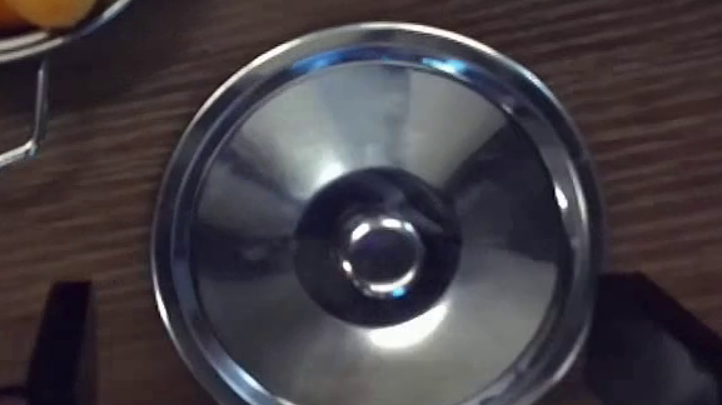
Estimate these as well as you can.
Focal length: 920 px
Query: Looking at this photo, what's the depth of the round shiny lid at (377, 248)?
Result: Roughly 0.210 m from the viewpoint.
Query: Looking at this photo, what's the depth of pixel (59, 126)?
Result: Roughly 0.203 m from the viewpoint.
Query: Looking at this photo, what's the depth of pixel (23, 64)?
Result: Roughly 0.199 m from the viewpoint.
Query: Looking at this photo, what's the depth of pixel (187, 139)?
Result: Roughly 0.201 m from the viewpoint.
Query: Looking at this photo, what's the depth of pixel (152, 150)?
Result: Roughly 0.206 m from the viewpoint.
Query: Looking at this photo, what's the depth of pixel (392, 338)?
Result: Roughly 0.213 m from the viewpoint.
